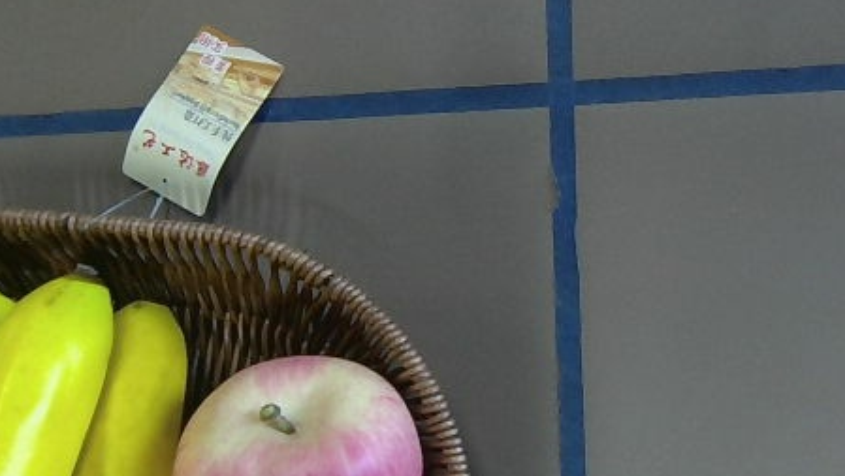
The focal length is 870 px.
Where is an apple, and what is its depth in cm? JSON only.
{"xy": [298, 458], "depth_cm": 27.4}
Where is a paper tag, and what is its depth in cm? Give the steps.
Position in the image: (189, 125)
Edges: (156, 193), (238, 44)
Apparent size = sqrt((238 - 156)**2 + (193 - 44)**2) = 170 px
Actual size ~ 7.1 cm
Depth = focal length * actual size / apparent size = 870 * 7.1 / 170 = 36.3 cm
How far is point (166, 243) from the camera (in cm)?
32.8
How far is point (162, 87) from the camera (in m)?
0.366
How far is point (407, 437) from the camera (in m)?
0.298
